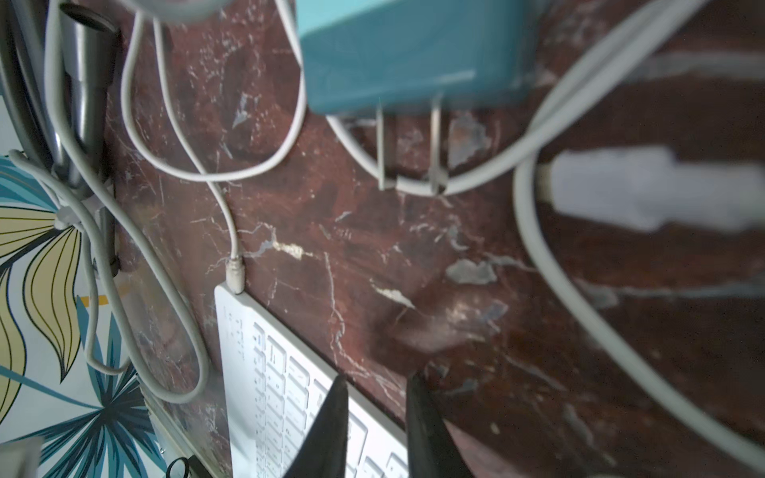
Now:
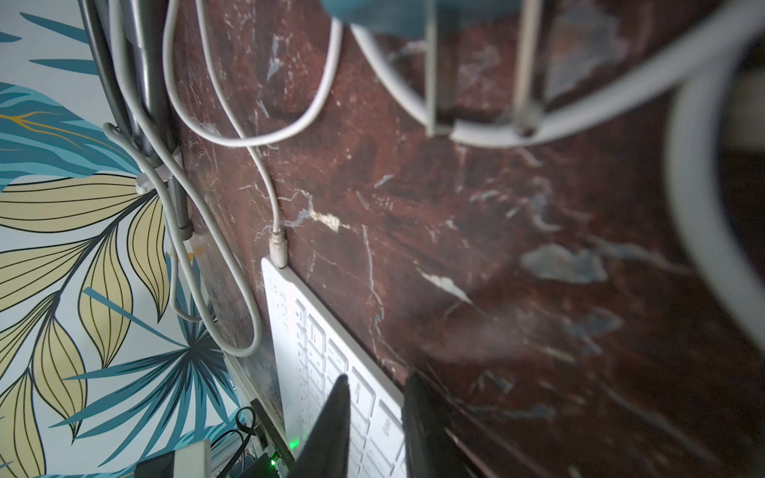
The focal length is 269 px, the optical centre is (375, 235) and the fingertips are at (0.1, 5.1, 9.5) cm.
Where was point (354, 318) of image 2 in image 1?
[316, 337]
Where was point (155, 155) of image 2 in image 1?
[84, 186]
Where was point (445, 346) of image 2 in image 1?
[397, 348]
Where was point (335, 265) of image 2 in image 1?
[297, 290]
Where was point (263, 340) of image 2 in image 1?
[210, 380]
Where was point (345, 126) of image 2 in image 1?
[309, 171]
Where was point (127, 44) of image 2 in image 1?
[64, 76]
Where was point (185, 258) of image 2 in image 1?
[115, 294]
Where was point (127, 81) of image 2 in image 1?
[59, 111]
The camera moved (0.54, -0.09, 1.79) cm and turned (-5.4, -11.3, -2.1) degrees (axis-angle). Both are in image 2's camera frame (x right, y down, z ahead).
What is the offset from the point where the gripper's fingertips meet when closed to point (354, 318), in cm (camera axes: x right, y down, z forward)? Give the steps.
Same point in image 1: (316, 337)
Lens distortion: small
Without the rotation = (316, 337) rotated by (5.4, 11.3, 2.1) degrees = (368, 306)
Disparity in x = 368 − 354 = 14 px
Pixels from centre = 368 − 375 = -7 px
Depth = (focal length × move right − pixels from centre × move ahead) / disparity = (269 × 0.54 − (-7) × 1.79) / 14 = (145.26 − (-12.53)) / 14 = 157.79 / 14 = 11.3 cm
Right of the camera ≈ -0.9 cm
Down from the camera ≈ 3.3 cm
Offset = (right, down, depth) − fingertips = (-0.9, 3.3, 11.3) − (0.1, 5.1, 9.5) = (-1.0, -1.8, 1.8) cm
Between the fingers? no
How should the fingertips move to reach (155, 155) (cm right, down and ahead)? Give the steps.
Same point in image 1: (84, 186)
Lens distortion: small
Without the rotation = (84, 186) rotated by (5.4, 11.3, 2.1) degrees = (177, 161)
Disparity in x = 177 − 155 = 22 px
Pixels from centre = 177 − 375 = -198 px
Depth = (focal length × move right − pixels from centre × move ahead) / disparity = (269 × 0.54 − (-198) × 1.79) / 22 = (145.26 − (-354.42)) / 22 = 499.68 / 22 = 22.7 cm
Right of the camera ≈ -18.6 cm
Down from the camera ≈ -6.3 cm
Offset = (right, down, depth) − fingertips = (-18.6, -6.3, 22.7) − (0.1, 5.1, 9.5) = (-18.7, -11.4, 13.2) cm
Between the fingers? no
